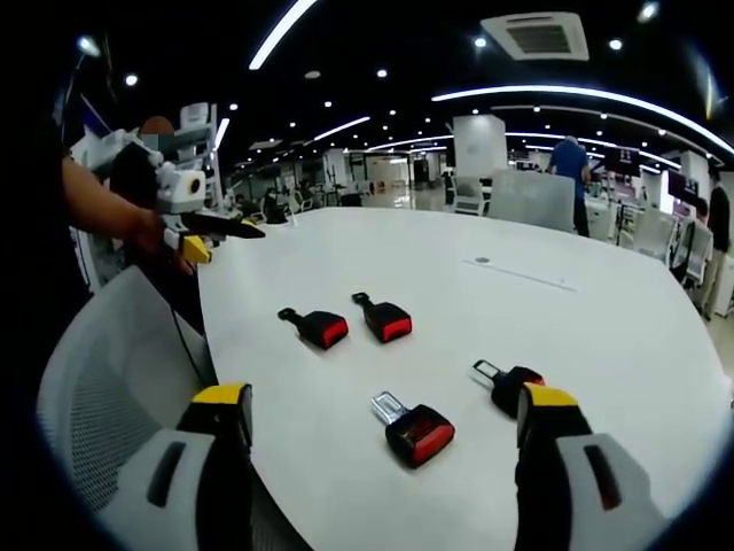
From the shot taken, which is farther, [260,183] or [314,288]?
[260,183]

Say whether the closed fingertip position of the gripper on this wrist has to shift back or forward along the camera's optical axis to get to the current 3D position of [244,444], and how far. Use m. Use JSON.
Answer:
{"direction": "back", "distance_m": 0.054}

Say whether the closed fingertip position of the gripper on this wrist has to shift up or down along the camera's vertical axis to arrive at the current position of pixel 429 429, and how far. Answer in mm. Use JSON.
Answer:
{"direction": "down", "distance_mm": 64}

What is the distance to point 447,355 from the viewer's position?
29.1 centimetres

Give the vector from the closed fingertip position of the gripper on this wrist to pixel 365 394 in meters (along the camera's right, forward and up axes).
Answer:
(-0.015, 0.122, -0.064)

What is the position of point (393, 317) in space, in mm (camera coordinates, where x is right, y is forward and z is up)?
(26, 332, -51)

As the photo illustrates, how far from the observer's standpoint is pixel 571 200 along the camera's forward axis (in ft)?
2.521

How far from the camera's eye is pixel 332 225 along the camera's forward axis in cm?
115.3

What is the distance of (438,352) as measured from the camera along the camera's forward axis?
0.979 feet

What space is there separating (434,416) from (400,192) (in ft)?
20.786

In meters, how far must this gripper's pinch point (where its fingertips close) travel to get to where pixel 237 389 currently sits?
0.077

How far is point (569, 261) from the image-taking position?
529 millimetres

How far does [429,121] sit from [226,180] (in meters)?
5.555

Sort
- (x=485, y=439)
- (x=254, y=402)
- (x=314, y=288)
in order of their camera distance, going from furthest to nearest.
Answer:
(x=314, y=288), (x=254, y=402), (x=485, y=439)

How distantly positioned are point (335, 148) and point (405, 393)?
6793 mm

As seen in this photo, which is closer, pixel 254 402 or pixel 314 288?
pixel 254 402

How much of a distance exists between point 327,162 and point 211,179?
468.7 centimetres

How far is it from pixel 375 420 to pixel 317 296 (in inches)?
12.04

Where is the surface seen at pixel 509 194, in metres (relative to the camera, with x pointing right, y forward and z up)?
(0.667, 1.011, 0.427)

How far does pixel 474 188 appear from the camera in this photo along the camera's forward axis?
274.5 cm

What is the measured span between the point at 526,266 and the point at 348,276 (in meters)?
0.441

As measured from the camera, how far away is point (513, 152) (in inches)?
208.48

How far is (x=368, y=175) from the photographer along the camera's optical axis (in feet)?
19.516

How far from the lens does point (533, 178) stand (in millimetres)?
894

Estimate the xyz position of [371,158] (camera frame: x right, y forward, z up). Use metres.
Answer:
(-0.109, 5.883, 3.249)

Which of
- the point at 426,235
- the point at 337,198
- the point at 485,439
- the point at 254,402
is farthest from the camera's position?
the point at 337,198

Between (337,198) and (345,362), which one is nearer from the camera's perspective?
(345,362)
